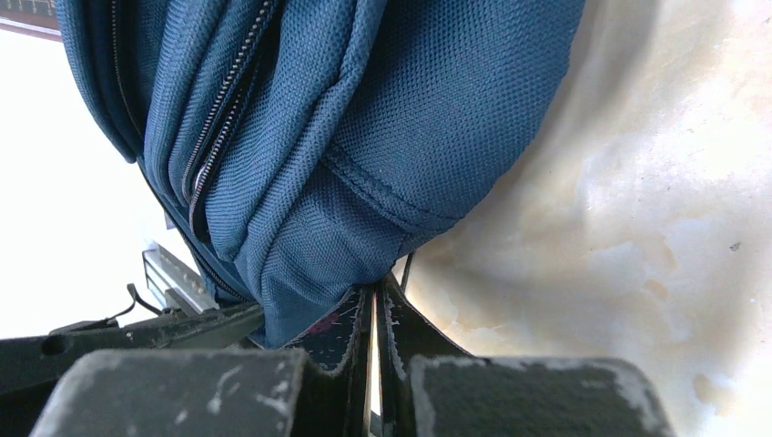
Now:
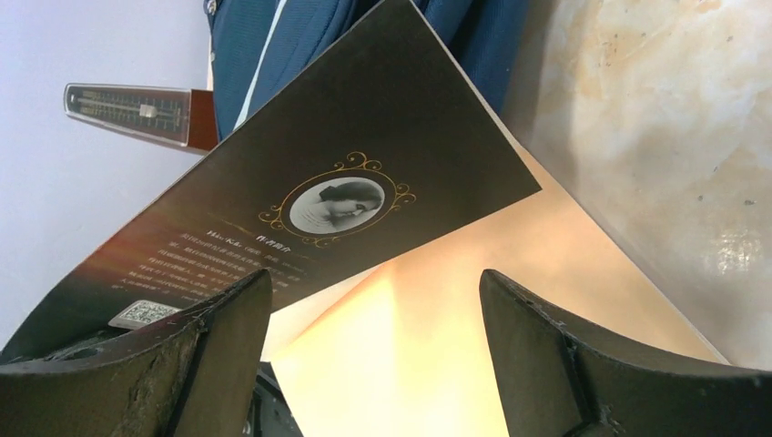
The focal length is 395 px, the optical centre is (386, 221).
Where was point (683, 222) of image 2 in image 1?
out of view
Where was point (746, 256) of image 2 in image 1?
out of view
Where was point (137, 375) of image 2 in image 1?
on the gripper
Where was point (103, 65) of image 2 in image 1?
out of view
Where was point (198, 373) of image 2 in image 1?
on the gripper
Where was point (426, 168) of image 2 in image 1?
out of view
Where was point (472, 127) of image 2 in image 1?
moved
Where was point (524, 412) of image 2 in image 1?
on the gripper
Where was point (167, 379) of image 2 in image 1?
on the gripper
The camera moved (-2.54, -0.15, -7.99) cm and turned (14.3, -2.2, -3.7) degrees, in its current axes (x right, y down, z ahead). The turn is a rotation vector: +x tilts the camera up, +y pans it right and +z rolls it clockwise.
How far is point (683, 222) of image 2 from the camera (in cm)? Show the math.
Same point in image 1: out of view, so can't triangulate
Depth by eye ~ 14.0 cm
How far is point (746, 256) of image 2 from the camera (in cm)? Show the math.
Same point in image 1: out of view, so can't triangulate
Depth by eye ~ 12.6 cm
